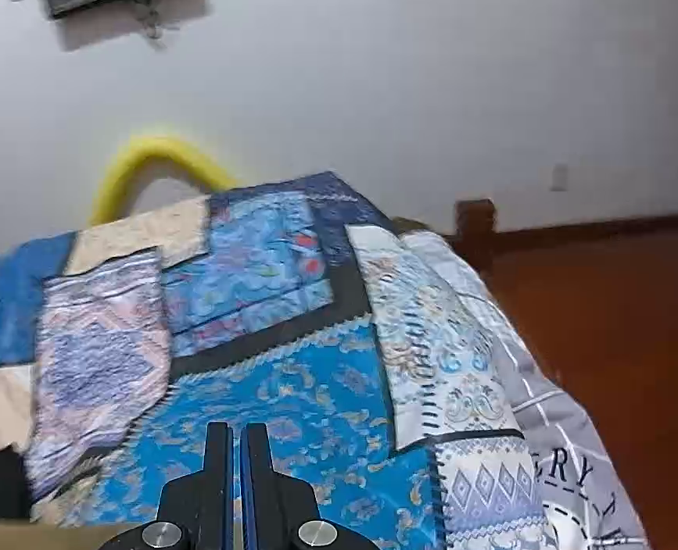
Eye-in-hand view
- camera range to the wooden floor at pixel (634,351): 1.197 metres.
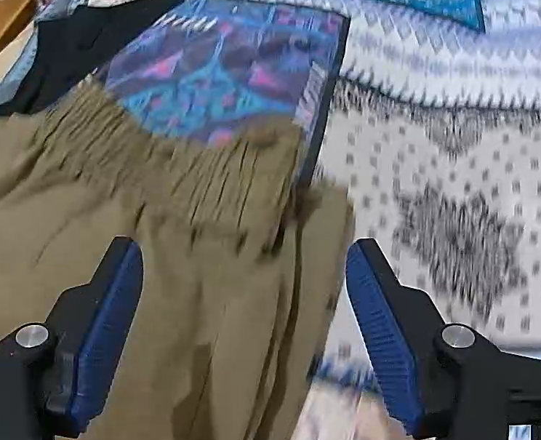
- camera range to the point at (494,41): 0.381 metres.
